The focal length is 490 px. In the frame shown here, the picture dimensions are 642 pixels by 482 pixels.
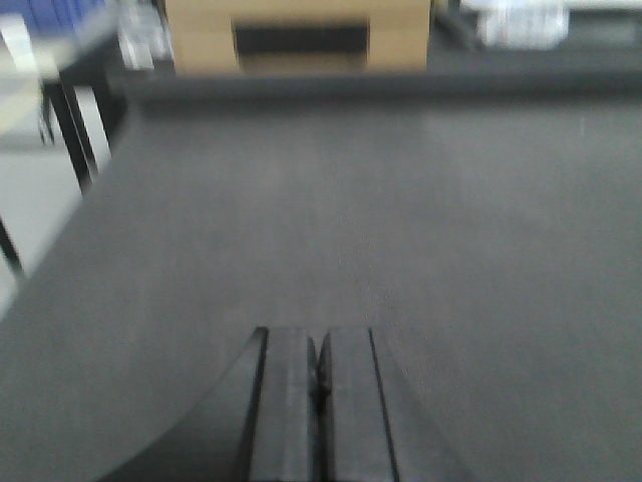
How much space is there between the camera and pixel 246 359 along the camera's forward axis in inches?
3.78

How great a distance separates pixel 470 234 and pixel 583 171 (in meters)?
0.253

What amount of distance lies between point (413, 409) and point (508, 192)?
662 mm

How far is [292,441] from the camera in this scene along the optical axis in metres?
0.076

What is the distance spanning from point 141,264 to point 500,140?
0.593m

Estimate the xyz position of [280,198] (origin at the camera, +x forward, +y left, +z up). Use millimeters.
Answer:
(685, 41, 29)

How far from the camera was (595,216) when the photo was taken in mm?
641

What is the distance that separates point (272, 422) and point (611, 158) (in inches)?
33.14

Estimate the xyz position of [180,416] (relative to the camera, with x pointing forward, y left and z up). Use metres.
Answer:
(0.397, 0.103, -0.157)

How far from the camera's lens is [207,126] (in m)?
0.869

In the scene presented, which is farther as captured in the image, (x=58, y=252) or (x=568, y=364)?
(x=58, y=252)

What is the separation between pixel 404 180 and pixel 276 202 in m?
0.192

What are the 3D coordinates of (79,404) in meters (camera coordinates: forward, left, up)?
(0.410, 0.189, -0.152)

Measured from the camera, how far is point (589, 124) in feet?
2.840

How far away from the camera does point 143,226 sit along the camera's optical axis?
63.4 cm

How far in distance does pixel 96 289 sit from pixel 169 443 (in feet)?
1.675

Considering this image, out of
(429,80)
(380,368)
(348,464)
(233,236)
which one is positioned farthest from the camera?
(429,80)

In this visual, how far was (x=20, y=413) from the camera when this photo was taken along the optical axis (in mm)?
402

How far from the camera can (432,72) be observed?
920 mm

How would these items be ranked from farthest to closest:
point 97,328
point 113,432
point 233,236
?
point 233,236
point 97,328
point 113,432

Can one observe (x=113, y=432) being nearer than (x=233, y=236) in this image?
Yes

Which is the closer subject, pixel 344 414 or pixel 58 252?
pixel 344 414

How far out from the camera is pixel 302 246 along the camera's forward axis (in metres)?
0.597
